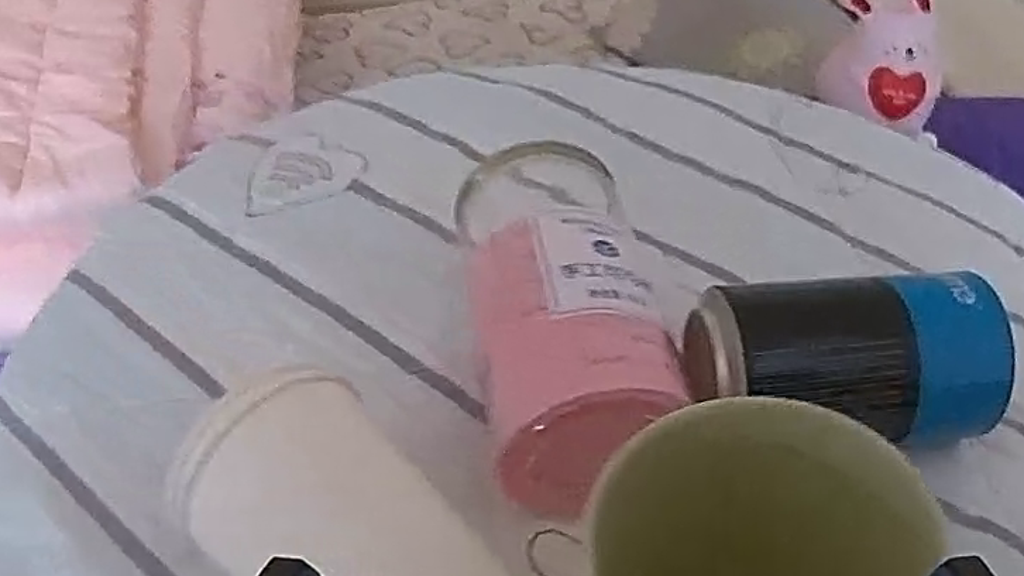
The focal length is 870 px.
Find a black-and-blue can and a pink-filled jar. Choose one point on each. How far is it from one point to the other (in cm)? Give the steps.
Black-and-blue can: at (917, 356), depth ≈ 28.2 cm
Pink-filled jar: at (580, 363), depth ≈ 25.7 cm
Difference in the image plane ≈ 11.2 cm
Depth difference = 28.2 - 25.7 = 2.5 cm
Total distance = √(difference in the image plane² + depth difference²) = √(11.2² + 2.5²) = 11.5 cm
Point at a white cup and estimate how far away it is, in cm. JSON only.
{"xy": [282, 472], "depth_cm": 21.7}
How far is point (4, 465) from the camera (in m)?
0.267
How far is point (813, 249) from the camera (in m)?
0.404
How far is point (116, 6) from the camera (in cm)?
91.0
